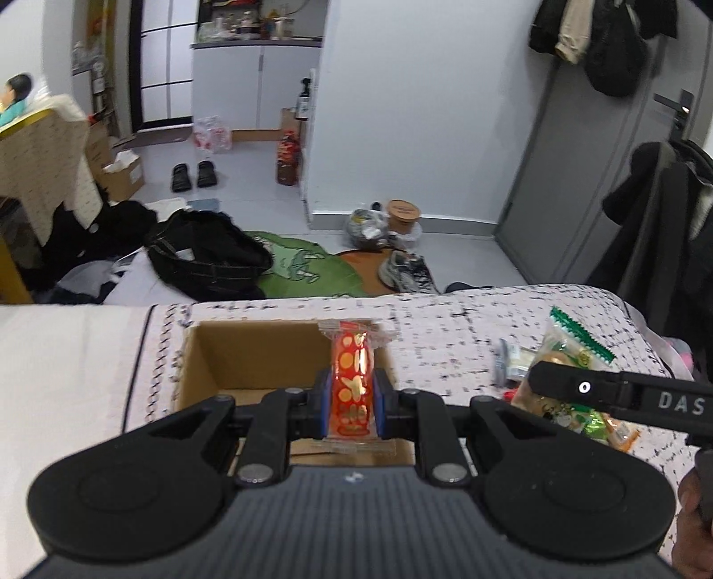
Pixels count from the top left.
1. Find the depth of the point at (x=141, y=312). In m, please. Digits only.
0.358
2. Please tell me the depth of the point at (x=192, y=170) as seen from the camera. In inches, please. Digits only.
66.9
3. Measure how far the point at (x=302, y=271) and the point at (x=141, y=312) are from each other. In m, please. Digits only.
0.824
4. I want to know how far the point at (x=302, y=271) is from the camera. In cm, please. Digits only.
116.9
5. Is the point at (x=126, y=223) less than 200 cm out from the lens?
yes
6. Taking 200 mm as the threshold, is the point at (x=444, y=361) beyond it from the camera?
yes
